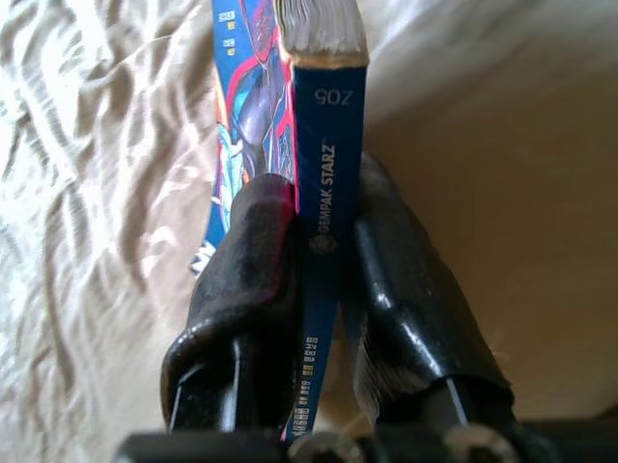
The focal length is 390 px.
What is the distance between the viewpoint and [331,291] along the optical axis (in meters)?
0.078

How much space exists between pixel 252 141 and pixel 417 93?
2.95 inches

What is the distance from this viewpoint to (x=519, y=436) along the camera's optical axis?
5.4 centimetres

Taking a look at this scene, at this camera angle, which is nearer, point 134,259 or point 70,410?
point 134,259

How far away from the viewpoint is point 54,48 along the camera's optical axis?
38.4 centimetres

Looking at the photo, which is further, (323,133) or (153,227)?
(153,227)

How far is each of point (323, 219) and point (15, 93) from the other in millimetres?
517

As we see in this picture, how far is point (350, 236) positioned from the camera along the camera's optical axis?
0.070m

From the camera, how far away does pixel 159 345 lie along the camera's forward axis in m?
0.289

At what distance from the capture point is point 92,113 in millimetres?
339

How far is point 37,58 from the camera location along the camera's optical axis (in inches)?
15.97

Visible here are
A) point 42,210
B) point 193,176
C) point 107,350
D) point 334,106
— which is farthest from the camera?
point 42,210

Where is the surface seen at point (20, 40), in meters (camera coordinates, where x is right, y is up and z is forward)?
(-0.315, 0.207, 0.425)

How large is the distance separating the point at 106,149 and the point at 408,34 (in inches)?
10.43

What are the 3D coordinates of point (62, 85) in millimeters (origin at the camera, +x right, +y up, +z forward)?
(-237, 138, 373)

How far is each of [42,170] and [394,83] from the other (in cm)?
39.2

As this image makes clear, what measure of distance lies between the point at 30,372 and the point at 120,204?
262 mm

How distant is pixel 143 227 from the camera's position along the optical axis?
0.975 feet

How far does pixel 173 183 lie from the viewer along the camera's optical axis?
27.7cm

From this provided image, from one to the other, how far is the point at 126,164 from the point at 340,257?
28.3 cm

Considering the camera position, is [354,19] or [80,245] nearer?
[354,19]

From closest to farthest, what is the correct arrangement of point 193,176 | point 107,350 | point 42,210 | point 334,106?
1. point 334,106
2. point 193,176
3. point 107,350
4. point 42,210

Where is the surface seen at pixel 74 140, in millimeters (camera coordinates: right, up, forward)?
(-216, 81, 359)
